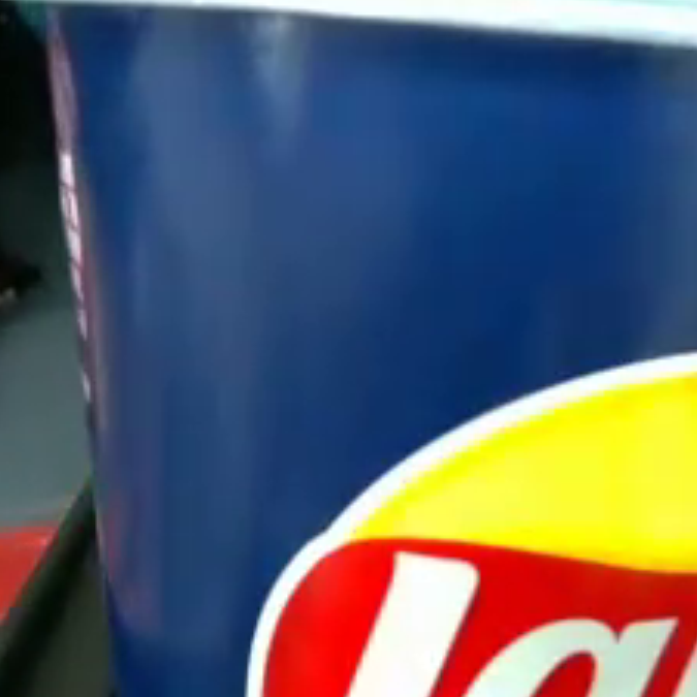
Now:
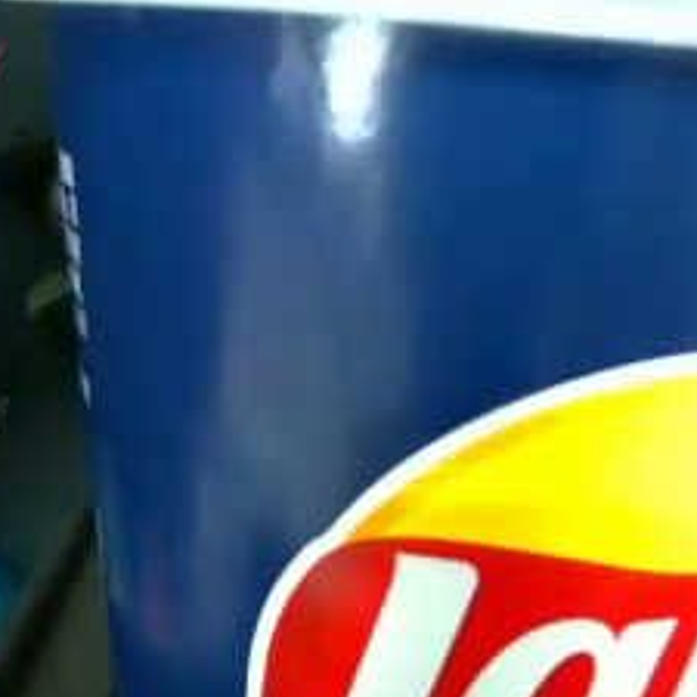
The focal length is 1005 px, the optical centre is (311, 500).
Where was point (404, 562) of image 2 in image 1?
moved
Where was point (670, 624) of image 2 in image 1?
on the gripper
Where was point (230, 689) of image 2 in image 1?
on the gripper
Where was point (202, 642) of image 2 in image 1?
on the gripper
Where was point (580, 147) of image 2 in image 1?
on the gripper
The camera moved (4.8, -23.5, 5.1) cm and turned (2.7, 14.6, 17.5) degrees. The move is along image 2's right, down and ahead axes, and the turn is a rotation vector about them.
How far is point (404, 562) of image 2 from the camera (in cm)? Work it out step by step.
Match in image 1: it moved, so can't triangulate
Depth ≈ 5.5 cm
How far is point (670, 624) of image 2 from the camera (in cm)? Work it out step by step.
Match in image 1: it moves with the camera, so can't triangulate
Depth ≈ 5.8 cm
